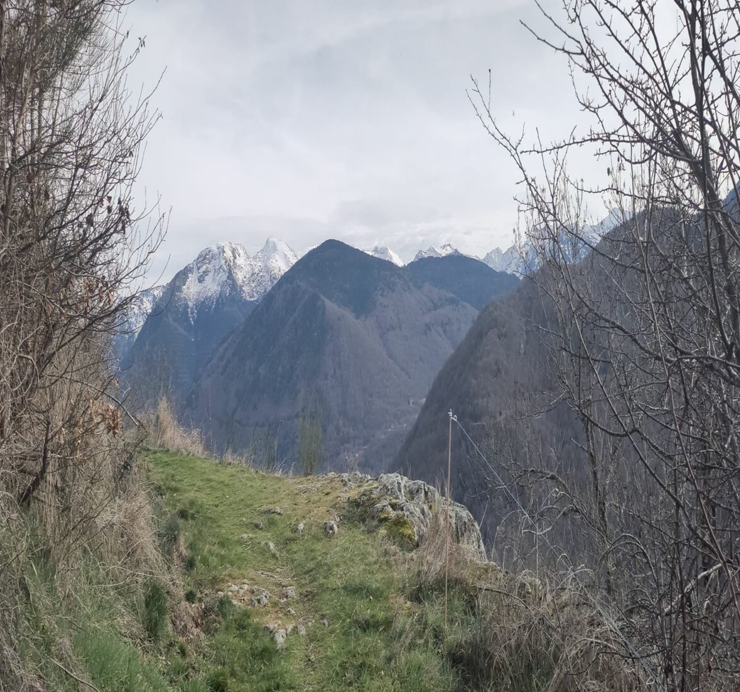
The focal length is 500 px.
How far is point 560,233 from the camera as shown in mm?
3505

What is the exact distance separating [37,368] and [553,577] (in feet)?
13.8

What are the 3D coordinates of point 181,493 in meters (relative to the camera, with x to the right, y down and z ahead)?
(-3.10, 2.43, 8.19)

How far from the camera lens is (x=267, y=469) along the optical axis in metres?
12.6

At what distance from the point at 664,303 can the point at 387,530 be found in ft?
18.8

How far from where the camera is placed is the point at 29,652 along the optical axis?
2528 millimetres

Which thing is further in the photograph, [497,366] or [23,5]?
[497,366]

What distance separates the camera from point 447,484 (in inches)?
200

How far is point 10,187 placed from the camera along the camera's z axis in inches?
125

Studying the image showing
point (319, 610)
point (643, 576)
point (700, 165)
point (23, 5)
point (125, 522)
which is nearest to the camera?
point (700, 165)

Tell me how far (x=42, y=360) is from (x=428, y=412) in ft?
229

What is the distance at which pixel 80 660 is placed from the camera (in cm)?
282

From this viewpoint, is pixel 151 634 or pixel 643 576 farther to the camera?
pixel 151 634

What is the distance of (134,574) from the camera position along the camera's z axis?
13.3 feet

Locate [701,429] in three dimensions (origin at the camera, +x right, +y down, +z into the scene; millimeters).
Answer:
(1364, 344, 2063)

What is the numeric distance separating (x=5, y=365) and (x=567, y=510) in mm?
5195

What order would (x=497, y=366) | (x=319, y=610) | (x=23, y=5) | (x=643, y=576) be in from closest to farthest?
(x=643, y=576) → (x=23, y=5) → (x=319, y=610) → (x=497, y=366)

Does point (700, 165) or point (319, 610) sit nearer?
point (700, 165)

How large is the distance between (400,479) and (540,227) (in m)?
6.46

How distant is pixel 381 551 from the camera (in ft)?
20.8

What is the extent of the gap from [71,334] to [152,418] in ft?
32.0

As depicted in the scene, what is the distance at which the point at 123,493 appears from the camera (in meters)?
4.48

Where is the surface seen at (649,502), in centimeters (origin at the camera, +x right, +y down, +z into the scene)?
(276, 155, 495)
